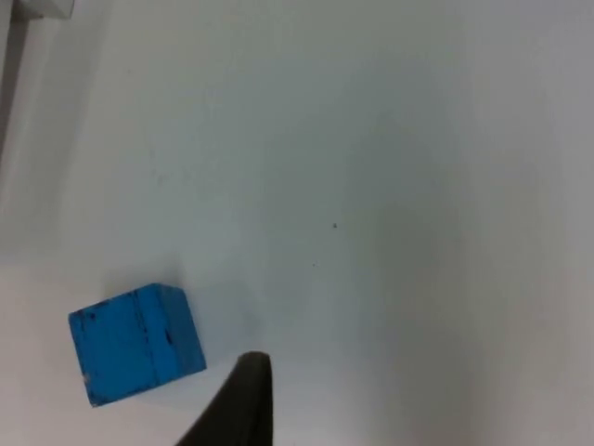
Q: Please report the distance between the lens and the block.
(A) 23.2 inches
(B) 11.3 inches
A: B
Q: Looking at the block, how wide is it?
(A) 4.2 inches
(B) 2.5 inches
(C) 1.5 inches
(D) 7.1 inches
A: B
